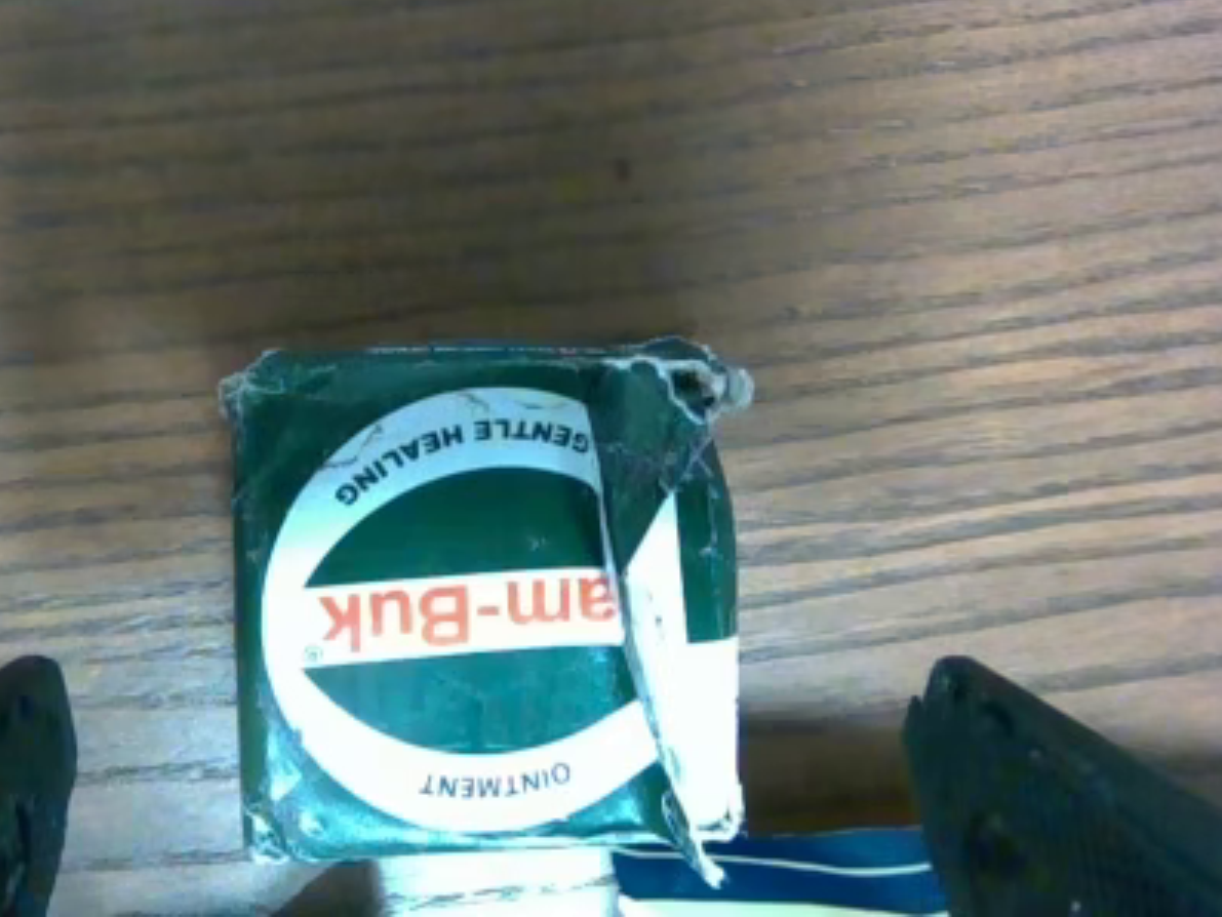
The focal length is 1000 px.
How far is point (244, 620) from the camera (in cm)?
11.8
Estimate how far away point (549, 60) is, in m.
0.141
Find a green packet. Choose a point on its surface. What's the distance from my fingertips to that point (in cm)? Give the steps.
Where the fingertips would meet: at (475, 719), depth ≈ 9.5 cm
Green packet: at (487, 536), depth ≈ 11.9 cm
Forward = object depth − fingertip depth = 11.9 − 9.5 = 2.4 cm
Right of the fingertips ≈ 0.1 cm
Down from the fingertips ≈ -1.3 cm
Distance = √(forward² + right² + down²) = √(2.4² + 0.1² + (-1.3)²) = 2.7 cm
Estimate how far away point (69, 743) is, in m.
0.098
